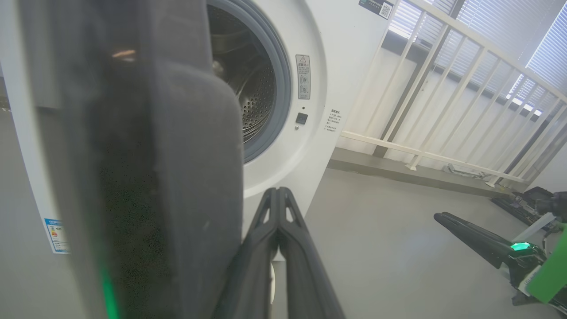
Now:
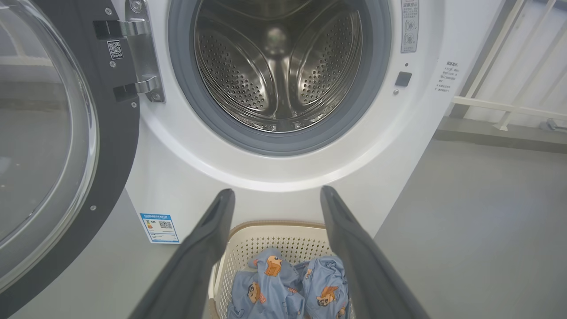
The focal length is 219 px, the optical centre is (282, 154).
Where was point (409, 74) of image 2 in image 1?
[306, 115]
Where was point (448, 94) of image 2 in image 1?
[335, 133]
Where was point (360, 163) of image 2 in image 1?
[270, 184]
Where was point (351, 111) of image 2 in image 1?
[262, 139]
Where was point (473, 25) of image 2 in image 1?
[348, 85]
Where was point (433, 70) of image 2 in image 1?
[322, 114]
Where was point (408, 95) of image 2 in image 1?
[306, 131]
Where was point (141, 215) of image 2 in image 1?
[46, 221]
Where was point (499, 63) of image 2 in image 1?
[409, 115]
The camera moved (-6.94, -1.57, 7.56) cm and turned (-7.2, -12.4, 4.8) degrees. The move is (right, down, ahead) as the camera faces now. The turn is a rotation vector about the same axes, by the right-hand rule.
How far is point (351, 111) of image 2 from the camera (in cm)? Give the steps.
Same point in image 1: (262, 139)
Lens distortion: small
Corrected for the turn = (262, 139) rotated by (7.2, 12.4, -4.8) degrees = (307, 111)
Shift in x = 307 − 351 = -44 px
Pixels from centre = 307 − 282 = 25 px
Depth = (focal length × move right − pixels from centre × move ahead) ÷ shift = (219 × (-6.94) − 25 × 7.56) ÷ (-44) = (-1519.86 − 189) ÷ (-44) = -1708.86 ÷ (-44) = 38.8 cm
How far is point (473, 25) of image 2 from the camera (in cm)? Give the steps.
Same point in image 1: (348, 85)
Lens distortion: too large to triangulate
Depth ≈ 29.6 cm
